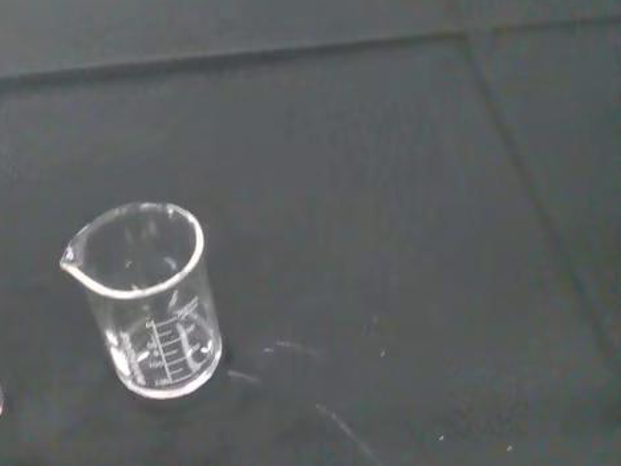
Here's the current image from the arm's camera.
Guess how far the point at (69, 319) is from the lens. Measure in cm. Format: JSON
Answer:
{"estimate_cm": 49.8}
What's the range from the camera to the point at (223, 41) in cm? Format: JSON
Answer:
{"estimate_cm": 69.9}
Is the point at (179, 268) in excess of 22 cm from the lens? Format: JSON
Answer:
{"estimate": true}
